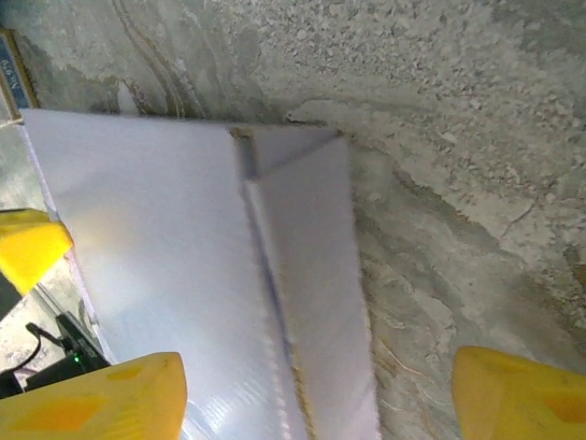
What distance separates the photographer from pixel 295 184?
0.099 m

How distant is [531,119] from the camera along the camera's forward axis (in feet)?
0.252

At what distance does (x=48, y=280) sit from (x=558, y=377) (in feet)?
1.981

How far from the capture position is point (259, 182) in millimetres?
91

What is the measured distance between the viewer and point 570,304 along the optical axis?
0.277 feet

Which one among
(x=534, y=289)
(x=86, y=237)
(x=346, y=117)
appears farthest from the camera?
(x=86, y=237)

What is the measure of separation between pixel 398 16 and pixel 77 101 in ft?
0.711

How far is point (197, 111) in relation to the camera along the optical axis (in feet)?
0.522

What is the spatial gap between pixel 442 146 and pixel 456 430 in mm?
86

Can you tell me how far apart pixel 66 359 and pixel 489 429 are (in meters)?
0.539

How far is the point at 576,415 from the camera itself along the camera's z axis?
7.0cm

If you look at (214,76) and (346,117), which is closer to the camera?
(346,117)

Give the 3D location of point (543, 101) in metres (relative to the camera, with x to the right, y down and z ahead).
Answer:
(0.046, -0.022, 0.074)

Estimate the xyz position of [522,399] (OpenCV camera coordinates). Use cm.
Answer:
(3.7, 2.9, 6.6)

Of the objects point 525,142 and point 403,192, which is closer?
point 525,142

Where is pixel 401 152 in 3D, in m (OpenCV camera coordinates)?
(0.026, -0.017, 0.101)

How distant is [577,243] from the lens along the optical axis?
79 mm

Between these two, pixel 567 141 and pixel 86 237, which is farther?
pixel 86 237

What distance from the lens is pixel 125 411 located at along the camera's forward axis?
0.230 ft

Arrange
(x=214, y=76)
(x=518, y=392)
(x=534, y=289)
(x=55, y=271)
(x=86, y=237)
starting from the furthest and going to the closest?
1. (x=55, y=271)
2. (x=86, y=237)
3. (x=214, y=76)
4. (x=534, y=289)
5. (x=518, y=392)

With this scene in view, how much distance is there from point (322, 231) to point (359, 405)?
6.4cm

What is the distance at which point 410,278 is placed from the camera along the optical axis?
114 mm

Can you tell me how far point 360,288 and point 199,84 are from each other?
0.300 feet
